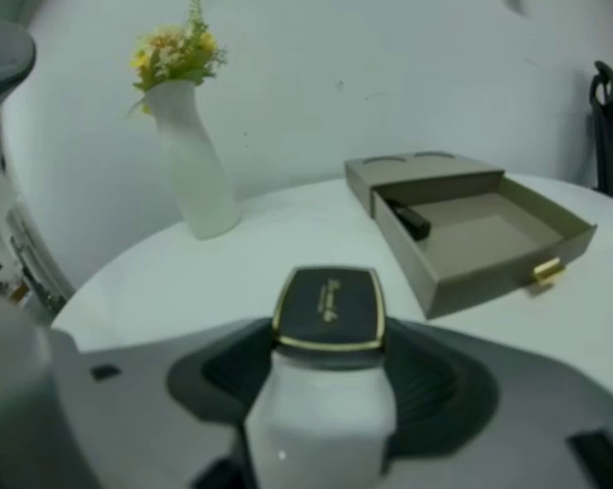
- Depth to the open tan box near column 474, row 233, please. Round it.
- 17 cm
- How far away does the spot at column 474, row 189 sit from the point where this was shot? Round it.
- 22 cm
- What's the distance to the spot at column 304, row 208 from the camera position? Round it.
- 33 cm
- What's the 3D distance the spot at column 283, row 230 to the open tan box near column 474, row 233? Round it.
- 26 cm
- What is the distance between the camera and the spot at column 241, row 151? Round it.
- 44 cm
